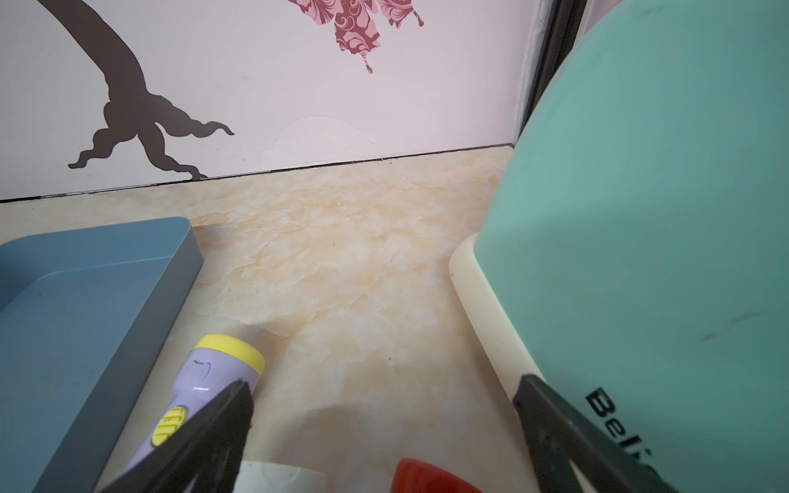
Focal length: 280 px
Q1. left or right of the jaws: the toaster @ column 662, row 256
Reply in plain English.
A1. Right, as far as I can tell.

Q2. if the hand moves 3 centimeters straight ahead, does it still fall short of the toaster @ column 662, row 256
A2. no

Q3. In the wrist camera, up or down from the end effector centerline, how far is the toaster @ column 662, row 256, in cm? A rough figure will do. Reply in plain English.
A3. Roughly 4 centimeters up.

